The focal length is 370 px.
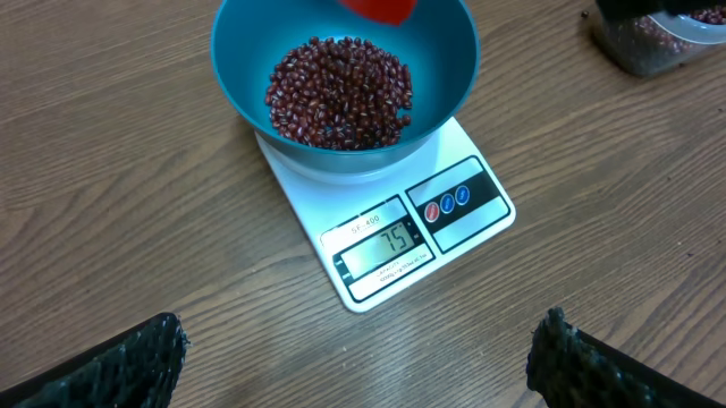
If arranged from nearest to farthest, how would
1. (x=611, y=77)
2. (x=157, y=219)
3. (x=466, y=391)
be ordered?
1. (x=466, y=391)
2. (x=157, y=219)
3. (x=611, y=77)

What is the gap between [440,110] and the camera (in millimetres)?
253

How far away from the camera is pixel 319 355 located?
0.840 ft

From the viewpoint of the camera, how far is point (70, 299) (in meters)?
0.260

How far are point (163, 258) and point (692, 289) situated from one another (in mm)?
411

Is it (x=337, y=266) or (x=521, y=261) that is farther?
(x=521, y=261)

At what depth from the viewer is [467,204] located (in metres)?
0.284

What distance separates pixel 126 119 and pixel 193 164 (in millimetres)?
76

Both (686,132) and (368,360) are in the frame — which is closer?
(368,360)

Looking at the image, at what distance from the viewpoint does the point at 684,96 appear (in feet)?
1.173

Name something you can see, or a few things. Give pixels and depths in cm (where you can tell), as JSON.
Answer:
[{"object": "orange-red scoop", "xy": [380, 9]}, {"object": "blue bowl", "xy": [447, 68], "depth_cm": 26.2}, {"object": "clear plastic tub", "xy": [657, 33]}, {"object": "white scale", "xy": [386, 245], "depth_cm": 26.8}]

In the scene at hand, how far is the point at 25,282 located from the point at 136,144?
0.416 ft

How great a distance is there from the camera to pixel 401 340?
0.861 ft

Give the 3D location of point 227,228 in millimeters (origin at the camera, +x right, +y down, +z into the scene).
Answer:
(-106, 18, 285)

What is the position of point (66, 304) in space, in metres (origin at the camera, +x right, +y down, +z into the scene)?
(-0.211, 0.070, 0.258)

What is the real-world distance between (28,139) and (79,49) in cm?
9.8

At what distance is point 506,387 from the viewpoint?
0.256 metres

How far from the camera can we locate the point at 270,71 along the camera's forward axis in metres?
0.282
